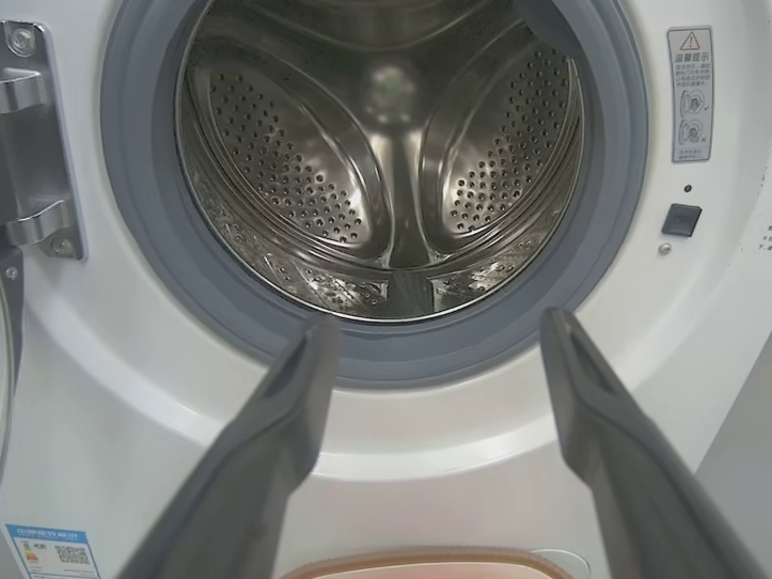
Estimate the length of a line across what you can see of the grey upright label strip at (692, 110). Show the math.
Actual span ≈ 8.3 cm
Opposite edges: (689, 28), (695, 163)
Apparent span = √((695 − 689)² + (163 − 28)²) = 135 px
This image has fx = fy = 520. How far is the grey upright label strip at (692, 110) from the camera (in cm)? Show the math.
Depth = focal length × actual span / apparent span = 520 × 8.3 / 135 = 32.0 cm
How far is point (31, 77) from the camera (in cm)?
27.9
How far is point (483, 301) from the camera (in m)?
0.426
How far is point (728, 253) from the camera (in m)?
0.359
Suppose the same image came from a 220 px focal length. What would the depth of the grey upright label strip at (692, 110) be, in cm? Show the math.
Depth = focal length × actual span / apparent span = 220 × 8.3 / 135 = 13.5 cm
